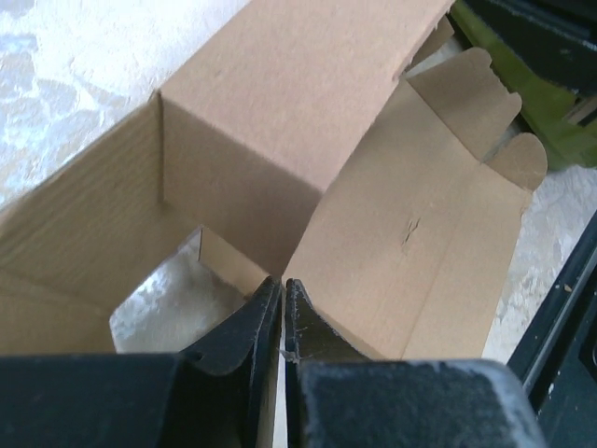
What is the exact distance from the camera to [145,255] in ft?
0.470

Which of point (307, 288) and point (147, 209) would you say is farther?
point (307, 288)

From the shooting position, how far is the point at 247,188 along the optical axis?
9.4cm

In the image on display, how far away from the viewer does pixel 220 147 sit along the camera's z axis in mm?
89

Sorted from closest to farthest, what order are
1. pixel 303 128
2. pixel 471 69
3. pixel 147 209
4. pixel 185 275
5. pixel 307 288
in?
pixel 303 128 → pixel 147 209 → pixel 185 275 → pixel 307 288 → pixel 471 69

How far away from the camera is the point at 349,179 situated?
0.750ft

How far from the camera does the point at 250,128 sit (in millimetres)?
86

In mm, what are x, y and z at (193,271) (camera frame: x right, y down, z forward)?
(-53, 21, 174)

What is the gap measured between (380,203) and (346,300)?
0.068 metres

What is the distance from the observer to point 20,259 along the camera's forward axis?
84mm

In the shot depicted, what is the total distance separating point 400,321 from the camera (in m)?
0.222

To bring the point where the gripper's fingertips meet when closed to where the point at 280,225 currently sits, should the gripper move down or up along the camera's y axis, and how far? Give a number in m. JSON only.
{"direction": "up", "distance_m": 0.025}

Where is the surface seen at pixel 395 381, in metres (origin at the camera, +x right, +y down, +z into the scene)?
(0.008, 0.014, 0.033)

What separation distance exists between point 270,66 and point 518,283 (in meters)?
0.274

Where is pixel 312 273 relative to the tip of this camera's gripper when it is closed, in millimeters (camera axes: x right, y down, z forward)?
(13, 1, 54)

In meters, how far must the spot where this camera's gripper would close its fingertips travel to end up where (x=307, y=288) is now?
0.051

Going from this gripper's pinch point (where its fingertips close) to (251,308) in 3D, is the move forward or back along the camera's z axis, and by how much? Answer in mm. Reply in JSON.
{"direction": "back", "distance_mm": 39}

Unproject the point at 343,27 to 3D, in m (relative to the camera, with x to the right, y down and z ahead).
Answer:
(0.011, -0.055, 0.100)

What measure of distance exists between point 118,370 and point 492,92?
11.60 inches

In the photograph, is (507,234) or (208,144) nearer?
(208,144)

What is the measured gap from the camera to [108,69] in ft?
0.581

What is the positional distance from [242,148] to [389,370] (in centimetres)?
6.5

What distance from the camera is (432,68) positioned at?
26.2 cm

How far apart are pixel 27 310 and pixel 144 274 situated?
0.203 feet

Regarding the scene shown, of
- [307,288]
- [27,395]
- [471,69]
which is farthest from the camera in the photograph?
[471,69]

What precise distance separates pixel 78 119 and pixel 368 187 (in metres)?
0.163

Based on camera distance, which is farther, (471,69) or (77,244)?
(471,69)
